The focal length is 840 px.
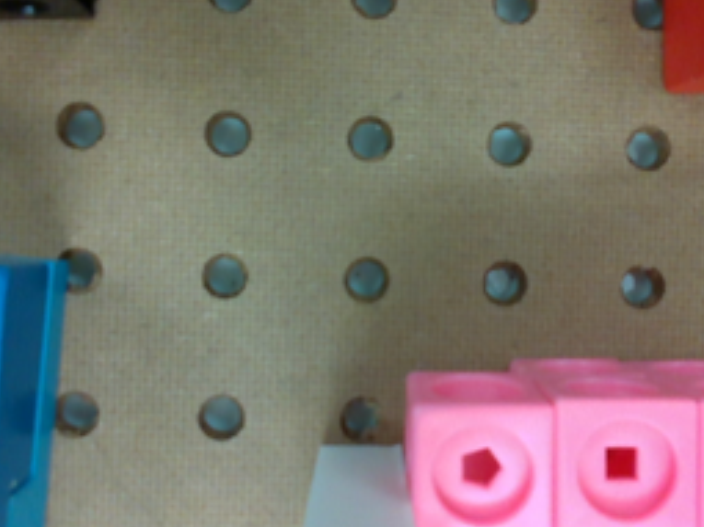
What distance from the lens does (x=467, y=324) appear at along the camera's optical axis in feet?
0.506

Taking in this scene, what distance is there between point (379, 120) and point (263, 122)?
0.068 ft

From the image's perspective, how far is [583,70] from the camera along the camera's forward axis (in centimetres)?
15.3

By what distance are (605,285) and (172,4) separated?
0.093 m

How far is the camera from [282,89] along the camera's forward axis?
152 millimetres

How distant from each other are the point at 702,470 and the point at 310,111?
87mm

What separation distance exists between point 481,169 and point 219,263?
50 mm

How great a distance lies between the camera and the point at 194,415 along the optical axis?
0.154m

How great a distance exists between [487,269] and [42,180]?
0.080 meters

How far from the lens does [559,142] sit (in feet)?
0.502

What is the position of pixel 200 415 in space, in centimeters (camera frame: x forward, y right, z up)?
(15.4, -2.7, -2.7)

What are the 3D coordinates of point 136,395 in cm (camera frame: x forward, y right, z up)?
(15.3, -3.8, -2.4)

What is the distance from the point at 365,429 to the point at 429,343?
0.064ft

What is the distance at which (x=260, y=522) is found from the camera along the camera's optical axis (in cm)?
15.5

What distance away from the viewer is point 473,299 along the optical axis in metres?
0.154

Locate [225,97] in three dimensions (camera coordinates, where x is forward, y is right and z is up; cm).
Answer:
(15.2, -2.3, 3.0)

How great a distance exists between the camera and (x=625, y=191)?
0.154 meters

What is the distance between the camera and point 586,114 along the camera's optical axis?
0.502 feet
